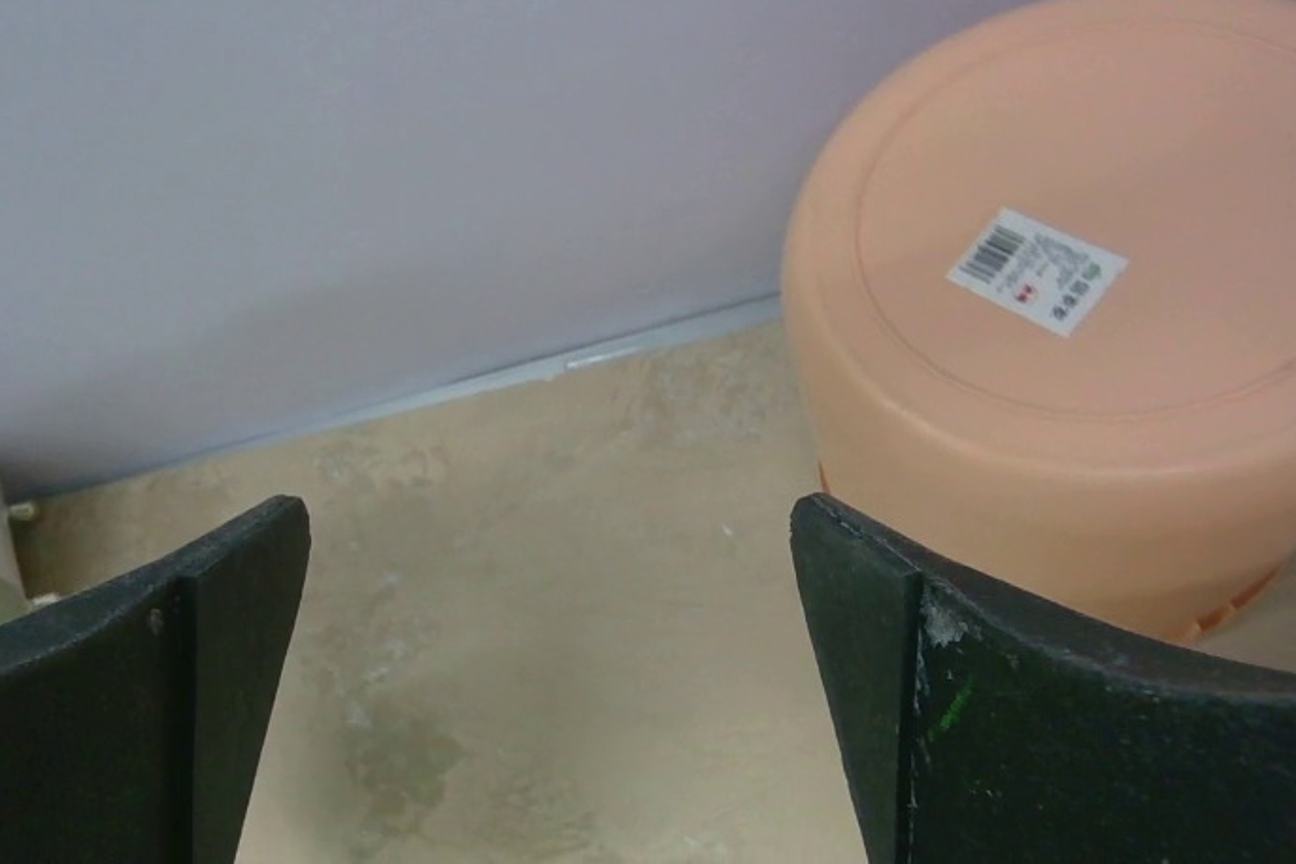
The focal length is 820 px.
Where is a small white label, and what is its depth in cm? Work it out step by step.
Position in the image: (1044, 274)
Edge pixels: (978, 241), (1099, 299)
Size in the image = √((1099 − 978)² + (299 − 241)²) = 134 px
Actual size ≈ 4.1 cm
Distance from the camera = focal length × actual size ÷ size in the image = 820 × 4.1 ÷ 134 = 25.1 cm
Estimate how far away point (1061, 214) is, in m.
0.264
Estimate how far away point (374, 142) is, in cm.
45.2
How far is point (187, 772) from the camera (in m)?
0.098
